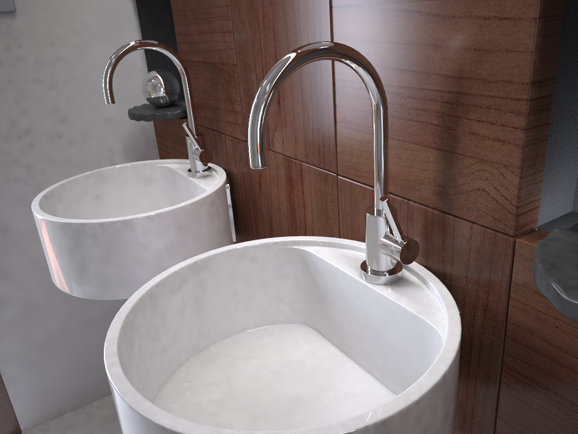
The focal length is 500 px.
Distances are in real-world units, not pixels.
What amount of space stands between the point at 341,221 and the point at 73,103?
99 centimetres

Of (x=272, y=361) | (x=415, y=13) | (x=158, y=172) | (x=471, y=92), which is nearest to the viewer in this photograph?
(x=471, y=92)

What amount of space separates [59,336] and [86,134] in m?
0.65

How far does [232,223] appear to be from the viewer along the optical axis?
1134mm

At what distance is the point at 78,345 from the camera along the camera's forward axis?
5.39ft

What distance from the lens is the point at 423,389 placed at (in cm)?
46

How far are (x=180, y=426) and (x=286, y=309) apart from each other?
15.8 inches

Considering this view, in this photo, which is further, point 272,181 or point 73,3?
point 73,3

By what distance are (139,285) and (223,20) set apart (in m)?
0.55

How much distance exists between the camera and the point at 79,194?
122cm

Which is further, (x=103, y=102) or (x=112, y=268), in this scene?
(x=103, y=102)

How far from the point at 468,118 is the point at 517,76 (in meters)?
0.07

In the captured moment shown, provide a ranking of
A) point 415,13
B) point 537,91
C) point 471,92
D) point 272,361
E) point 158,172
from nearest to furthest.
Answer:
point 537,91 < point 471,92 < point 415,13 < point 272,361 < point 158,172

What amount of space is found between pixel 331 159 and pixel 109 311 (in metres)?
1.17

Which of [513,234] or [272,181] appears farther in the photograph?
[272,181]

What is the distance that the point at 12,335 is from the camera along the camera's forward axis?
1.52 m

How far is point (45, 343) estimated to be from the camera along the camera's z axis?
1583 mm

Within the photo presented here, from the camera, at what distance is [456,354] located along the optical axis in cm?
51

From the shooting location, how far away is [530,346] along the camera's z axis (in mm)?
564

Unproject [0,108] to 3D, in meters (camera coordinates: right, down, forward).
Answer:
(-0.77, -0.29, 1.34)

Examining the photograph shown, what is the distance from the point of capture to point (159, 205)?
4.38ft

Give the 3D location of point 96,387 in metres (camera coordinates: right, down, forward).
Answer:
(-0.66, 0.59, 1.72)

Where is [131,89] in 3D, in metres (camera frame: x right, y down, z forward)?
(-0.47, -0.38, 1.50)
